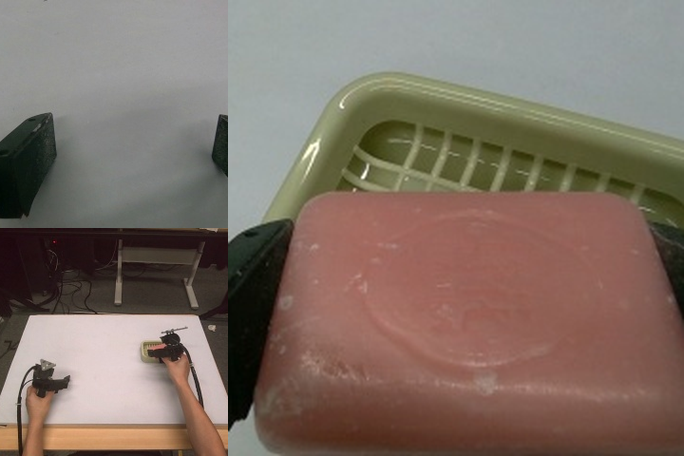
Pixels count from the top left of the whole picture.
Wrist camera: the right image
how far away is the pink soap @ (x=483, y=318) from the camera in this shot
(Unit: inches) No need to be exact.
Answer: Close to 3 inches.
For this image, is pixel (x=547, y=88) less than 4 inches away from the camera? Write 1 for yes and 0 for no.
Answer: 0
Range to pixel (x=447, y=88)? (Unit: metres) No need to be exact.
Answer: 0.12 metres, roughly.
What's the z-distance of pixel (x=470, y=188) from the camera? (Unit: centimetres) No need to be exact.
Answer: 13 centimetres from the camera.
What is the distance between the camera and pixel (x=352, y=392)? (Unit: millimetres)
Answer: Close to 62 millimetres.
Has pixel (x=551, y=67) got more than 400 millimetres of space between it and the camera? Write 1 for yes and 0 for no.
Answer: 0
